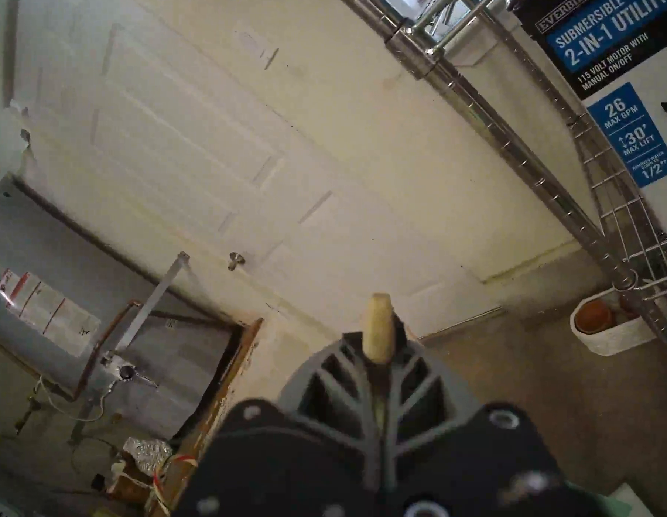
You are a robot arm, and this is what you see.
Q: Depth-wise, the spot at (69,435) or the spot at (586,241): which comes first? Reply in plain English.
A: The spot at (586,241) is in front.
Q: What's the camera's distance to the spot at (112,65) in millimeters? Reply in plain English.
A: Roughly 1041 mm.
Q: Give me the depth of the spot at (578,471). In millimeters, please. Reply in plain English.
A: I'd estimate 752 mm.
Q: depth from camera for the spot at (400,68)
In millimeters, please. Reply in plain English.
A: The spot at (400,68) sits about 750 mm away.
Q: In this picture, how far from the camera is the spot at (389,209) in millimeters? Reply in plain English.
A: It's roughly 1095 mm from the lens.
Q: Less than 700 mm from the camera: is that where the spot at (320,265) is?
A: No.
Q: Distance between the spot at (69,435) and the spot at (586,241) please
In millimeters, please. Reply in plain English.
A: Approximately 2330 mm.
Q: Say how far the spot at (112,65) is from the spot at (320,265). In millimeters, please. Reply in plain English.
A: About 976 mm apart.
